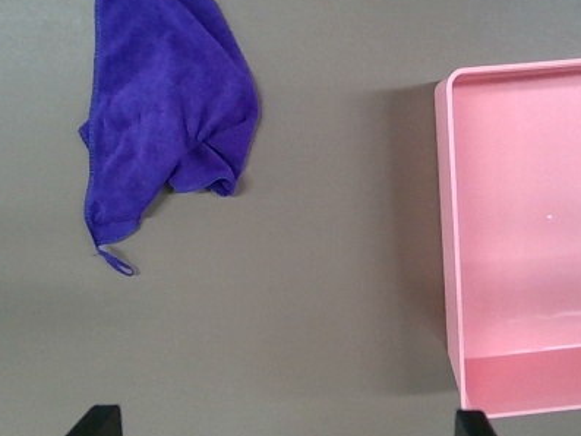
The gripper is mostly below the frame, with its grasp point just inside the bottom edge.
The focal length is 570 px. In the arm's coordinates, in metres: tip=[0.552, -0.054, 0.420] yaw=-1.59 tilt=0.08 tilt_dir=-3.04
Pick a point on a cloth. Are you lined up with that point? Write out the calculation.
Cloth: at (173, 101)
Going straight down, the gripper lands at: (312, 192)
Offset right in the picture ≈ -0.130 m
Offset up in the picture ≈ 0.093 m
Picture right, in the arm's axes = (cos(yaw), sin(yaw)) = (cos(-1.59), sin(-1.59)) = (-0.019, -1.000)
Picture up, in the arm's axes = (-sin(yaw), cos(yaw)) = (1.000, -0.019)
Move = offset right · picture right + offset up · picture up = -0.130 · (-0.019, -1.000) + 0.093 · (1.000, -0.019) = (0.095, 0.128) m
Target = tip + move = (0.552, -0.054) + (0.095, 0.128) = (0.647, 0.074) m
Length of the move = √(0.095² + 0.128²) = 0.159 m
Lined up (within 0.02 m)? 0.159 ≥ 0.02, so no
